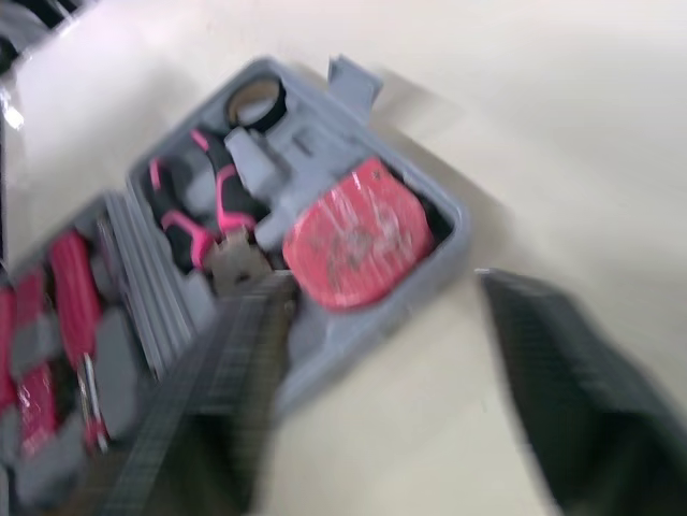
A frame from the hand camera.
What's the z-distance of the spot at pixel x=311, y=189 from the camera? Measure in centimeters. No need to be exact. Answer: 20
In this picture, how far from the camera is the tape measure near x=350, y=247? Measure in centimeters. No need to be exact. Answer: 16
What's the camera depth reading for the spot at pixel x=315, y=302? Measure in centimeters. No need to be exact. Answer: 17
